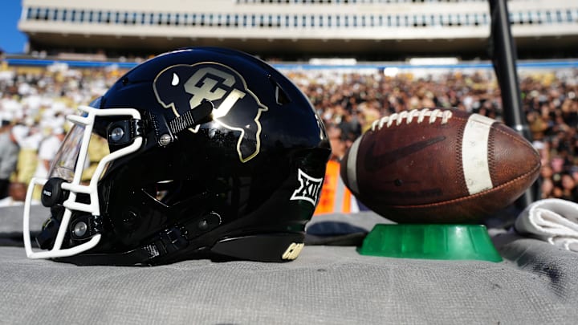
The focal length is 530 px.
Q: Does the football helmet at pixel (187, 165) have a width larger than 9cm?
A: Yes
Q: Does the football at pixel (438, 167) have a width larger than 22cm?
A: No
Q: Bigger in real life: the football lace at pixel (411, 117) or the football helmet at pixel (187, 165)?
A: The football helmet
Q: How long is the football at pixel (438, 167)?
A: 25.2cm
Q: Tell me the actual length of the nike swoosh on football at pixel (396, 153).
A: 10.8cm
